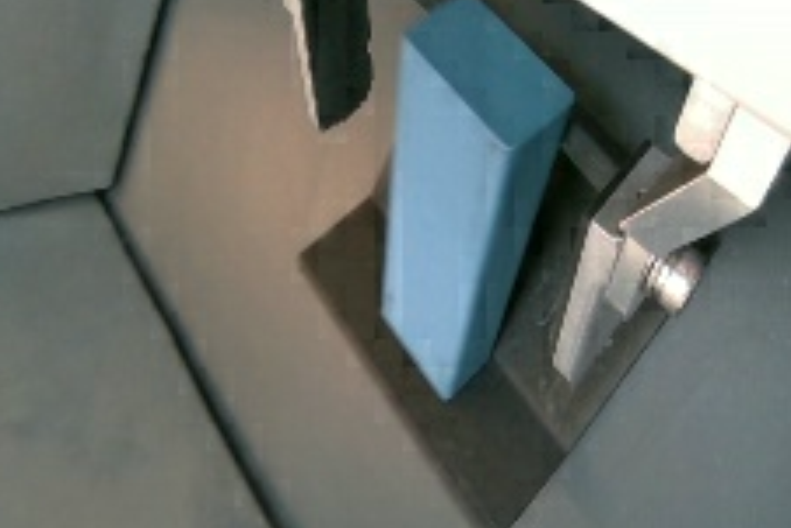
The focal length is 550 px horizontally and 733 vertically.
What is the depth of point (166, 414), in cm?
32.4
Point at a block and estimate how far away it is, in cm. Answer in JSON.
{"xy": [481, 120], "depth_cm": 12.9}
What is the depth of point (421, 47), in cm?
13.8
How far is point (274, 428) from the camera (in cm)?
30.6
